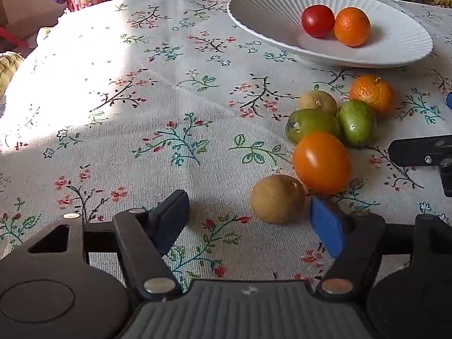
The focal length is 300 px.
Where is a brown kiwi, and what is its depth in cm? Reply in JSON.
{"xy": [277, 199], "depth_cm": 14.5}
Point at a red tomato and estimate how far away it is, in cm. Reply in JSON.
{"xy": [317, 20], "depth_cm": 29.8}
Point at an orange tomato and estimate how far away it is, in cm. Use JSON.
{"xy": [321, 163], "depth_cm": 15.8}
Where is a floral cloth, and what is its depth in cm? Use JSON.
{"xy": [137, 115], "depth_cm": 21.3}
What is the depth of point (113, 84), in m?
0.245
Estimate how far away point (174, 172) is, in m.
0.178
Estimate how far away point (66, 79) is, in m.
0.249
